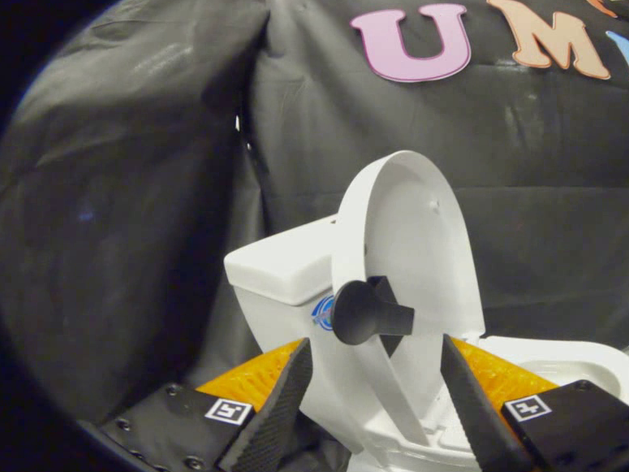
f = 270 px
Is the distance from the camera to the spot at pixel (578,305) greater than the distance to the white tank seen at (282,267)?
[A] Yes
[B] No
A
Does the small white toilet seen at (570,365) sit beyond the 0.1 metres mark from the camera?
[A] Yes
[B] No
A
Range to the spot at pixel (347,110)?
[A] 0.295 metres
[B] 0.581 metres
B
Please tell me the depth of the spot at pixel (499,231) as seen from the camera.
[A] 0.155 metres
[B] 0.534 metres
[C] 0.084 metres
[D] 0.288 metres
B
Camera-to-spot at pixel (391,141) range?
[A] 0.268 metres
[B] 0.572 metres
B
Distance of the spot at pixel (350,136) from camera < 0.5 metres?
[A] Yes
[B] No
B
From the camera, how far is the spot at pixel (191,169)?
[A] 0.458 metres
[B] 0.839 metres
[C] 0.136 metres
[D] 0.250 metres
A
